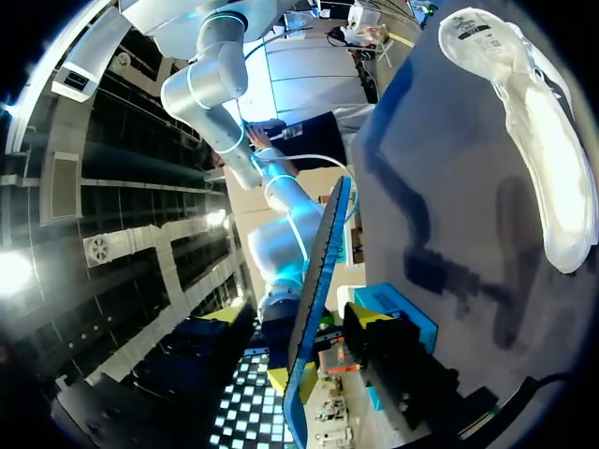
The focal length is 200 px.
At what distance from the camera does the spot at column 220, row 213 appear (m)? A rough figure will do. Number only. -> 6.59
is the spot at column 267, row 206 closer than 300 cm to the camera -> yes
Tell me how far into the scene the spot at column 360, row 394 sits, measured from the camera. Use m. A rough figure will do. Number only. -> 3.51
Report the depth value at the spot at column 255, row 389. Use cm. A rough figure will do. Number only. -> 520
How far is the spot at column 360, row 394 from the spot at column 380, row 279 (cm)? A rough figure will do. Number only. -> 498
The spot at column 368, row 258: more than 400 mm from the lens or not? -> yes
